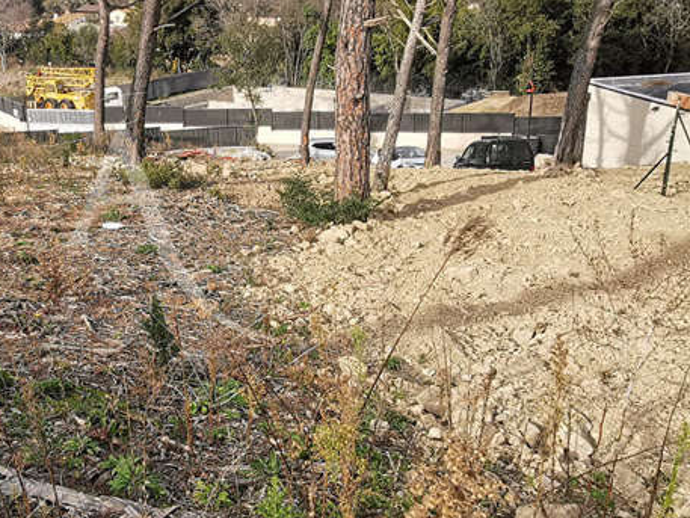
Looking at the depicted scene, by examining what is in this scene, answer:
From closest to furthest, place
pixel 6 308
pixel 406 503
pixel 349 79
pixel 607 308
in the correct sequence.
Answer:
1. pixel 406 503
2. pixel 6 308
3. pixel 607 308
4. pixel 349 79

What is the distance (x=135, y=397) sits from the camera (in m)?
3.85

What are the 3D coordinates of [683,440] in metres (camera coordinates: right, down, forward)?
(1.40, 0.79, 3.43)

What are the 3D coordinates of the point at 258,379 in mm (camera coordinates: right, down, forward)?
(-557, 745, 4079)

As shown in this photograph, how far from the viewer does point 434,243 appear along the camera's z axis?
757 centimetres

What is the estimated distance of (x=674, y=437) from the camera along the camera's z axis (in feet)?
15.7

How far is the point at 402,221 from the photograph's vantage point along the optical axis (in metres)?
8.56

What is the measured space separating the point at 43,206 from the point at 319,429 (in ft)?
22.7

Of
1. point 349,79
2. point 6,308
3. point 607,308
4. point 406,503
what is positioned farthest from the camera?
point 349,79

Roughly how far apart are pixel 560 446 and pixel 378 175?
8082 mm

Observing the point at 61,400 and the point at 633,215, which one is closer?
the point at 61,400

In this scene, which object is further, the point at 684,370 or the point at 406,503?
the point at 684,370

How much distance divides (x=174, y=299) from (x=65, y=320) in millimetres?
1185

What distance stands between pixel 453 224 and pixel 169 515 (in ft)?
18.8

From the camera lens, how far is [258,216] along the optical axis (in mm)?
9146

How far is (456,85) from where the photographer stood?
3808 centimetres

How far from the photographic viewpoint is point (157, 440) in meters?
3.54

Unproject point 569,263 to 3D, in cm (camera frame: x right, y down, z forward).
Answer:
(201, 2, 709)

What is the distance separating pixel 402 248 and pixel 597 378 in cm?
263

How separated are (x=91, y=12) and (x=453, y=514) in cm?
5529

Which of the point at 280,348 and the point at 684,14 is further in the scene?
the point at 684,14

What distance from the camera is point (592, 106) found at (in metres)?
17.4

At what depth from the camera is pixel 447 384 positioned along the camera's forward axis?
4361 mm
